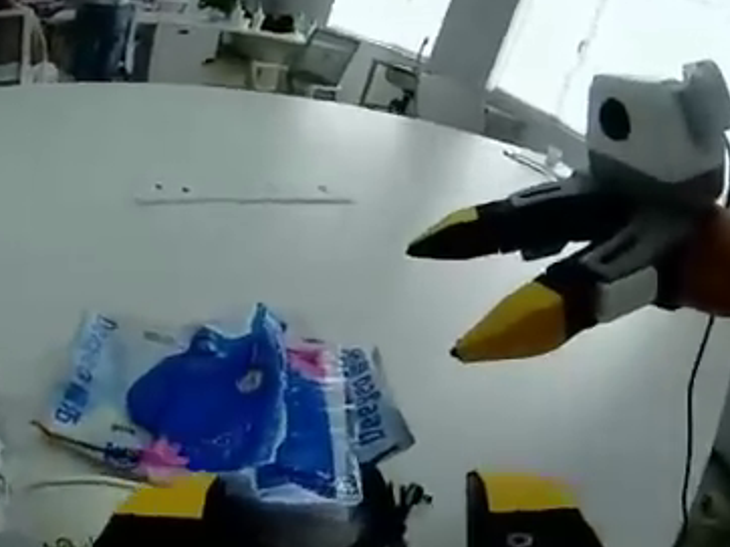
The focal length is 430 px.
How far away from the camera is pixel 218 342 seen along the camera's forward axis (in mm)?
267

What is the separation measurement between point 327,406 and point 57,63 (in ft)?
10.146

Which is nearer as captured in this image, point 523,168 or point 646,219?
point 646,219

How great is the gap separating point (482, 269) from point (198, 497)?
525mm

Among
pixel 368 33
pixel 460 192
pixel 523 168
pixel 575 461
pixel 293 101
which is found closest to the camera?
pixel 575 461

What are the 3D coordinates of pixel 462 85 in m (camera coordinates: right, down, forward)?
(0.421, -0.800, 1.659)

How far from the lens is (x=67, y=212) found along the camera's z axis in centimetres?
36.7

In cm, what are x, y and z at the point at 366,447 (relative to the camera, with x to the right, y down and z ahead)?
(0.1, 9.6, 22.3)

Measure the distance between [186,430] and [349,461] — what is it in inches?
3.58

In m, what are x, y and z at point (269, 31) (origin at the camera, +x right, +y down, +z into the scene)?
(-0.775, -2.031, 3.081)

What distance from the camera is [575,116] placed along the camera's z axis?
2.351 meters

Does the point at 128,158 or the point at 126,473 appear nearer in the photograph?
the point at 126,473

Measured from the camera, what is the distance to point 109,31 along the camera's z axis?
1.955 metres

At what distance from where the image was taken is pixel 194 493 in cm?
8.7

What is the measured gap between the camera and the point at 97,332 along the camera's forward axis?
0.247m

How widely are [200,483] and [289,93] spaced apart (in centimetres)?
294.6

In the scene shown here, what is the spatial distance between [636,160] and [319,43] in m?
2.978

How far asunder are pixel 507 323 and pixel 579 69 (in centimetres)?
283.7

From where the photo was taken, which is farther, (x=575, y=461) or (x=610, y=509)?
(x=575, y=461)

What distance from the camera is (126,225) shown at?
0.385 meters

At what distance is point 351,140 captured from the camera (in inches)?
34.53

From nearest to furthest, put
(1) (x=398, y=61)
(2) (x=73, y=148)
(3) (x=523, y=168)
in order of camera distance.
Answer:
(2) (x=73, y=148), (3) (x=523, y=168), (1) (x=398, y=61)

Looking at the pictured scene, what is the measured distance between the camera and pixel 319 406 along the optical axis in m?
0.239
